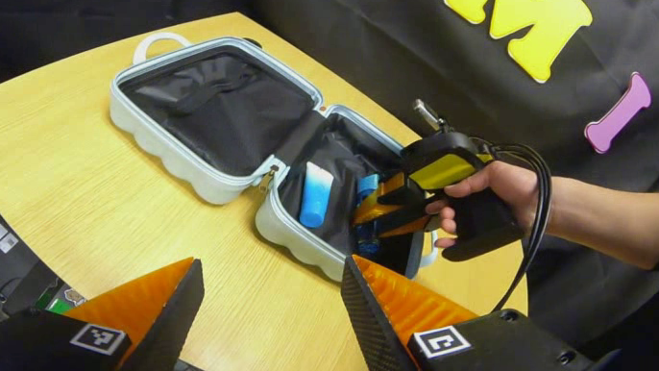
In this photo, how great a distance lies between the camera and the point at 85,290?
205 mm

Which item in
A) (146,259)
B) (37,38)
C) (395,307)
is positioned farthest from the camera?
(37,38)

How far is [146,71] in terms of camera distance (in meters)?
0.319

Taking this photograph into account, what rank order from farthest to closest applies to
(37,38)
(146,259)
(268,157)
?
(37,38)
(268,157)
(146,259)

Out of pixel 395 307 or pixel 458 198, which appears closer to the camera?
pixel 395 307

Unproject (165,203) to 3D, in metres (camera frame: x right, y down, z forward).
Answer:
(-0.182, 0.029, 0.312)

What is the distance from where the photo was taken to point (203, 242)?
0.316 metres

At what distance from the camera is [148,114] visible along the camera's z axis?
305 millimetres

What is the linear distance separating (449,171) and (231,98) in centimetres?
31.2

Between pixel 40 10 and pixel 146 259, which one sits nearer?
pixel 146 259

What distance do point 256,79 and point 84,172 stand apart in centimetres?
32.9

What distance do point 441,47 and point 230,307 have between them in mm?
752

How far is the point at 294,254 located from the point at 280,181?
10.7 centimetres

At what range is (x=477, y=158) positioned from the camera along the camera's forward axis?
0.939ft

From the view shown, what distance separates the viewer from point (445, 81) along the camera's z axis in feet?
2.363

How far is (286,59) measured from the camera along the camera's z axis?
26.99 inches

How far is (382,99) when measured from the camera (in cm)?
80.1

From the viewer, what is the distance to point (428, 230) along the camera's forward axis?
372mm

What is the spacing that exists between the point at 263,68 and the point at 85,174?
0.365 metres

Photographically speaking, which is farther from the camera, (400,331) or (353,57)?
(353,57)

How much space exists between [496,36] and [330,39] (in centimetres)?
44.0

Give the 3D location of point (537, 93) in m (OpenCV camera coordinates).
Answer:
(0.579, -0.242, 0.660)

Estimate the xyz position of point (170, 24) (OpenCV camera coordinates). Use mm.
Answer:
(-483, -555, 730)
